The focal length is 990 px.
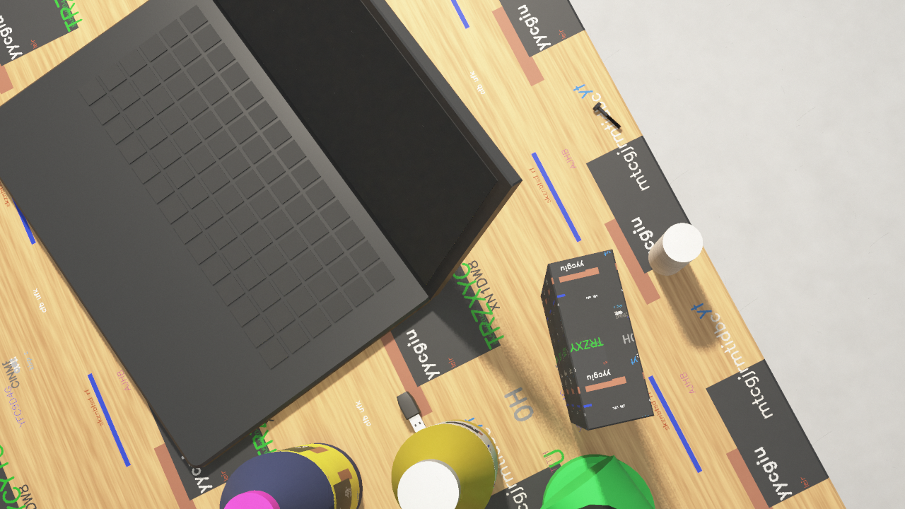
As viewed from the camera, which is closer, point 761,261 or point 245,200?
point 245,200

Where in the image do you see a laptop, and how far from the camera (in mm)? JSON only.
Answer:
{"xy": [249, 196], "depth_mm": 736}

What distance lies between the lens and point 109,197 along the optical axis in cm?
74.4

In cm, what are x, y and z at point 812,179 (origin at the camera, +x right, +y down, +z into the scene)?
(59.5, -12.3, 163.9)

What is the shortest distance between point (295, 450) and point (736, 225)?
1.17m

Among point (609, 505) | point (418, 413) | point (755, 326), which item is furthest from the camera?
point (755, 326)

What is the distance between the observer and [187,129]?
746 mm

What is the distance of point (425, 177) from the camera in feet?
2.04

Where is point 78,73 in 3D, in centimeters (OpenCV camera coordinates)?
(-28.6, -13.9, 75.9)

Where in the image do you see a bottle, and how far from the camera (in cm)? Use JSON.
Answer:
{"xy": [445, 467], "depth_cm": 48.4}

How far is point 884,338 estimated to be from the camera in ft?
5.23

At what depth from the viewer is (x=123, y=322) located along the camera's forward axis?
729 millimetres

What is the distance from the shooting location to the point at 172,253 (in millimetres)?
734

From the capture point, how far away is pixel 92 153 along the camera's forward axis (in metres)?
0.75

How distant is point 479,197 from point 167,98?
0.30 metres

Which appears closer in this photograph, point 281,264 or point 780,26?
point 281,264

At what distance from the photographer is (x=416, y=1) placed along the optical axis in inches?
30.02

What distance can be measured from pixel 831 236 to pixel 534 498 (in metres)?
1.10

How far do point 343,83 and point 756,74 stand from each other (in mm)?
1194
